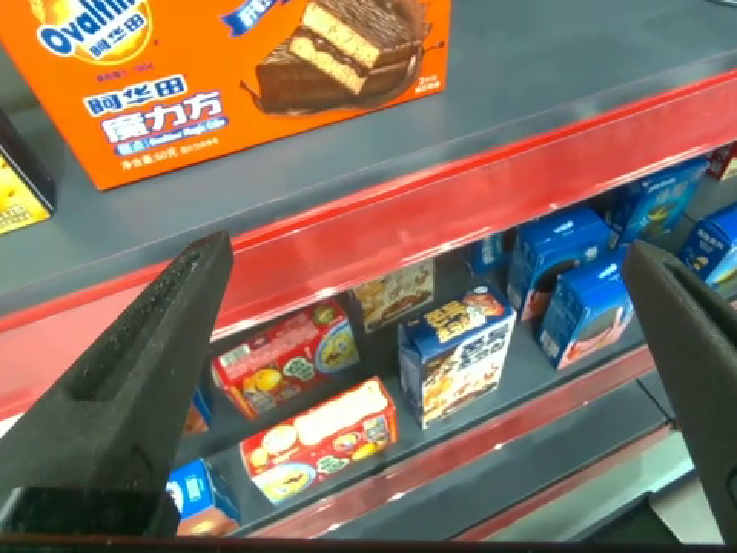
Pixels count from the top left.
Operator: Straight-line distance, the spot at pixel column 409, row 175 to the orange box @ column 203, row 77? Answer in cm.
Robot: 8.9 cm.
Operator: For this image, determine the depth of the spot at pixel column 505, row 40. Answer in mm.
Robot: 274 mm.
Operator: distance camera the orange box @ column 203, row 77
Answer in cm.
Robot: 19.6 cm.
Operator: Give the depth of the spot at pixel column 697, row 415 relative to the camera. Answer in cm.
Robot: 9.5 cm.
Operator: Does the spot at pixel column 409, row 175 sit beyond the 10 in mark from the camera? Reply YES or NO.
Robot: NO.
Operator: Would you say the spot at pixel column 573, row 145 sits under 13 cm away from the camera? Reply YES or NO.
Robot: NO.
